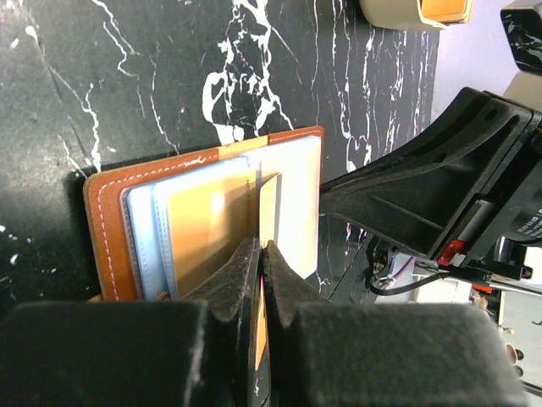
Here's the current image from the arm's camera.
**Question:** What is the depth value of the spot at pixel (96, 21)?
A: 13 cm B: 26 cm C: 19 cm D: 10 cm
**Answer:** D

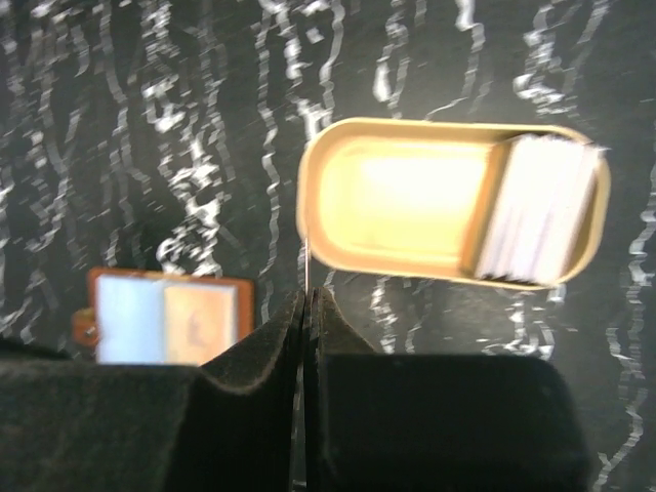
**Question:** What is the depth value of the spot at pixel (279, 330)?
A: 14 cm B: 10 cm
**Answer:** B

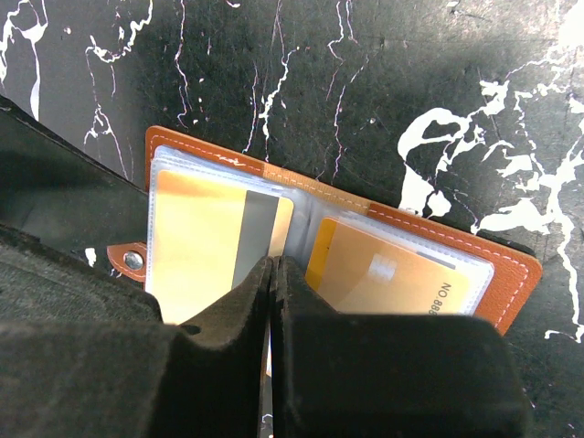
**Question:** What is the depth value of the spot at pixel (19, 377) in cm? Round it.
**Answer:** 3 cm

